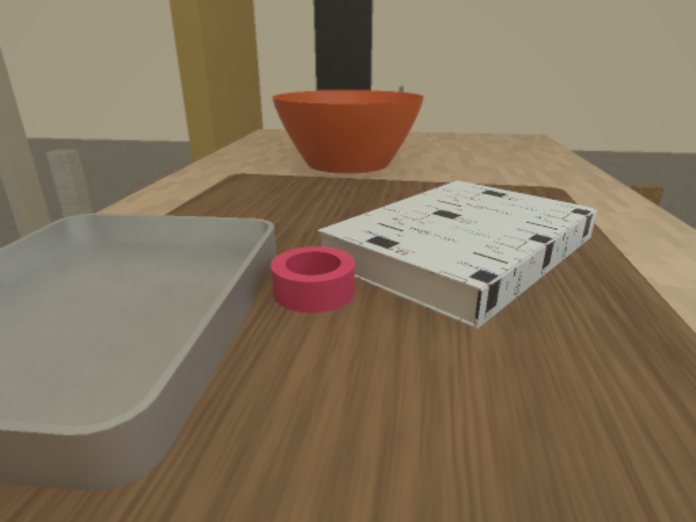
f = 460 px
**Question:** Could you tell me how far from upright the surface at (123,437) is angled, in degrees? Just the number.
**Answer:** 0

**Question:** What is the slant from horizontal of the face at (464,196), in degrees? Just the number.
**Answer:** 0

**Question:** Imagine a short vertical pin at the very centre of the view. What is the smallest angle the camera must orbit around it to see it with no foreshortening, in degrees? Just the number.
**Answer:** 25

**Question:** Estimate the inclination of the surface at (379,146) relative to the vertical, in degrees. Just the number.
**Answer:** 29

